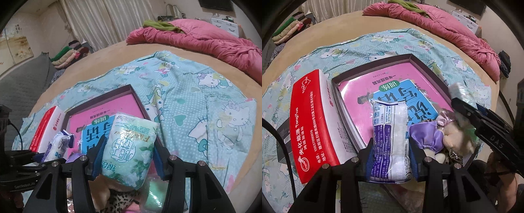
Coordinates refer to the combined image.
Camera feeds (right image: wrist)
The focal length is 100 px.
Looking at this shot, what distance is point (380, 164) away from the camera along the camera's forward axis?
90 millimetres

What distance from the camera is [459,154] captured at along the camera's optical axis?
0.110 meters

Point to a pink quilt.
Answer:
[450, 31]

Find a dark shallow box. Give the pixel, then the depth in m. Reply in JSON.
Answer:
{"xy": [427, 69], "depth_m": 0.231}

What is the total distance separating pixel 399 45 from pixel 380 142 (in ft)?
1.225

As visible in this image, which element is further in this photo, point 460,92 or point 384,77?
point 384,77

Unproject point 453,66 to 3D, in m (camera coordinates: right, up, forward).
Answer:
(0.233, 0.181, 0.295)

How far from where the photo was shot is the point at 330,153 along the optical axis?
0.081m

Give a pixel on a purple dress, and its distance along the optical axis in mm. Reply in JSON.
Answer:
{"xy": [429, 137], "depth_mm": 113}

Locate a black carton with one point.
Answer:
(283, 136)

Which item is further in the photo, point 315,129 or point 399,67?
point 399,67

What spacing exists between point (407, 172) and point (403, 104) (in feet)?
0.240

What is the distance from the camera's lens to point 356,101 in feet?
0.633

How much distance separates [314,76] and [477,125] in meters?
0.257

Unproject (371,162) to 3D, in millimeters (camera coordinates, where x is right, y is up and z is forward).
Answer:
(-19, -45, 84)

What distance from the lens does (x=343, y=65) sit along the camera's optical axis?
9.90 inches

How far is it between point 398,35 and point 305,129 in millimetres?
499

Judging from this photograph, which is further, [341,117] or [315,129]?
[341,117]

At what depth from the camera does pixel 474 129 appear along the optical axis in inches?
4.88

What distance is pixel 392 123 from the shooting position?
0.104 m

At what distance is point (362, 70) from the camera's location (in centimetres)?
21.3
